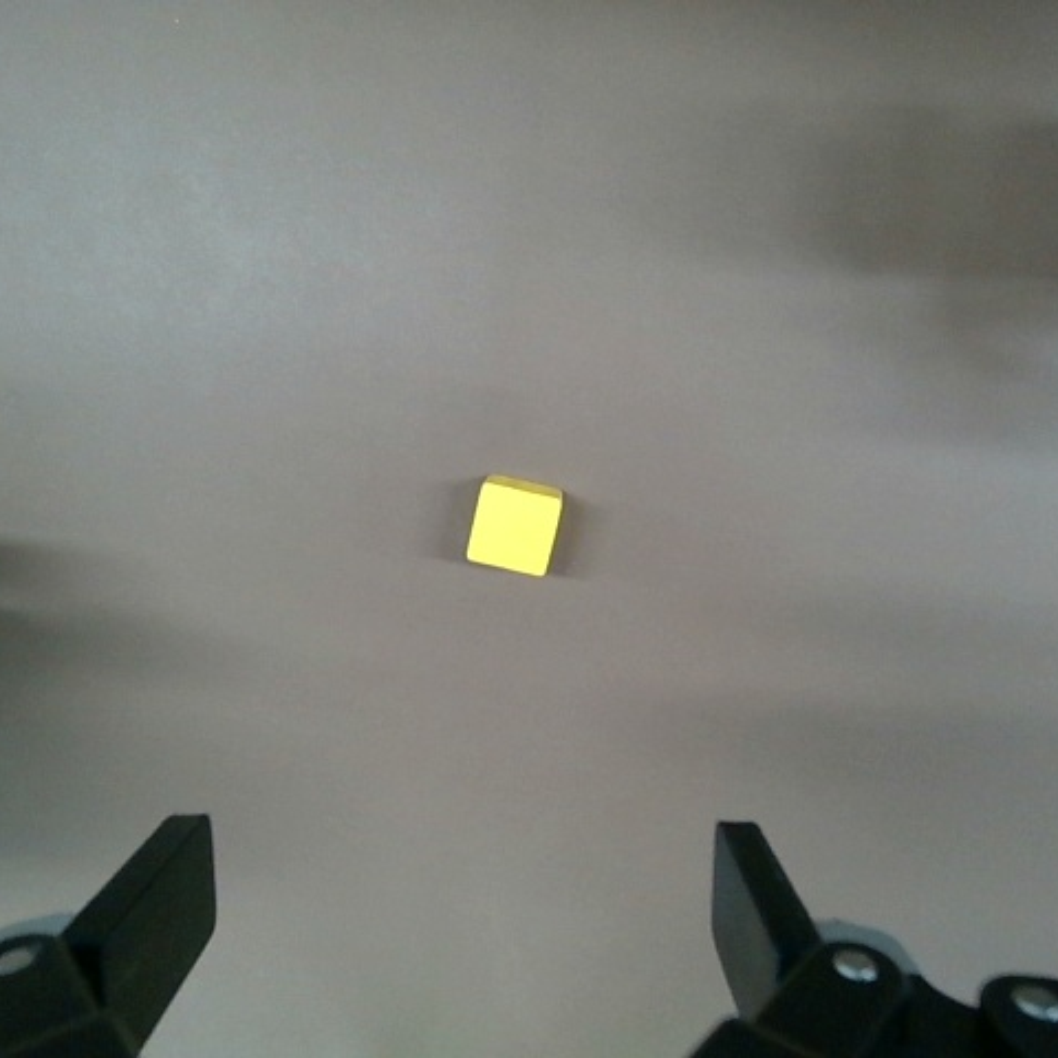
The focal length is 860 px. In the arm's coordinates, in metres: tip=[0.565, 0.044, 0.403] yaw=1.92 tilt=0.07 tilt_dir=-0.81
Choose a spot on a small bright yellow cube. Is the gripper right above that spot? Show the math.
Small bright yellow cube: at (519, 512)
Spot straight below the gripper: (542, 545)
Gap right in the image ≈ -0.014 m
Gap up in the image ≈ 0.021 m
Image right, in the arm's axes = (cos(yaw), sin(yaw)) = (cos(1.92), sin(1.92)) = (-0.342, 0.940)
Image up, in the arm's axes = (-sin(yaw), cos(yaw)) = (-0.940, -0.342)
Move = gap right × image right + gap up × image up = -0.014 × (-0.342, 0.940) + 0.021 × (-0.940, -0.342) = (-0.015, -0.020) m
Goal = tip + move = (0.565, 0.044) + (-0.015, -0.020) = (0.550, 0.024) m
Length of the move = √((-0.015)² + (-0.020)²) = 0.025 m
Lined up (within 0.02 m)? 0.025 ≥ 0.02, so no
